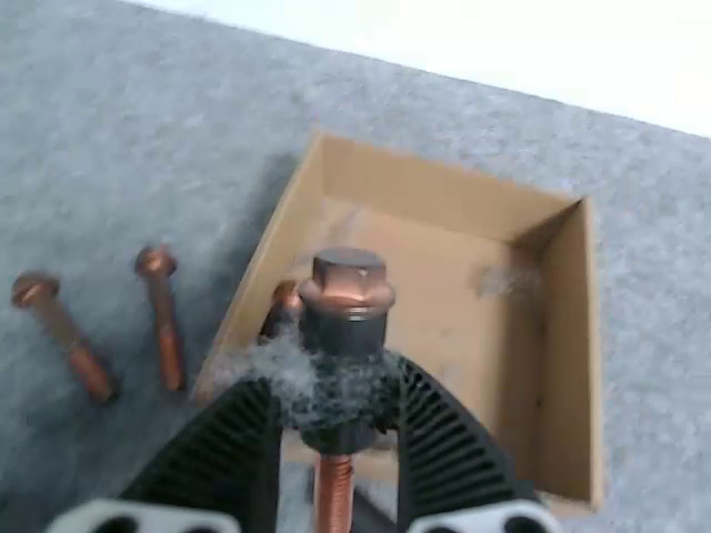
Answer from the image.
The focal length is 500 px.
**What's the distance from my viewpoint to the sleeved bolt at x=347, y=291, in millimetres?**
107 mm

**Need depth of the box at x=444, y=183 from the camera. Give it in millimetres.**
294 mm

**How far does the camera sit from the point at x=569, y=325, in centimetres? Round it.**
25 cm

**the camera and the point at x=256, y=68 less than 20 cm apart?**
no

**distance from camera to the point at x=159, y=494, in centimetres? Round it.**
8 cm

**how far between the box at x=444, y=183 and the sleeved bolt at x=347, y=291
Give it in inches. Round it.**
8 in

